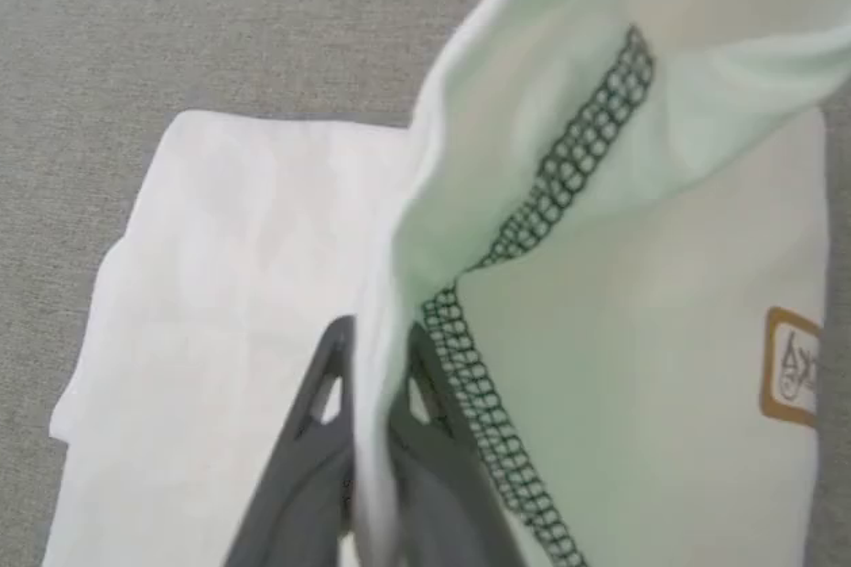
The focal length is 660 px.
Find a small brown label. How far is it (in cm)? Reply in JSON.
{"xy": [794, 370], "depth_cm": 14.6}
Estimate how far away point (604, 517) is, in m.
0.136
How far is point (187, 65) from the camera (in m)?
0.266
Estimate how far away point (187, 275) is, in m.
0.224
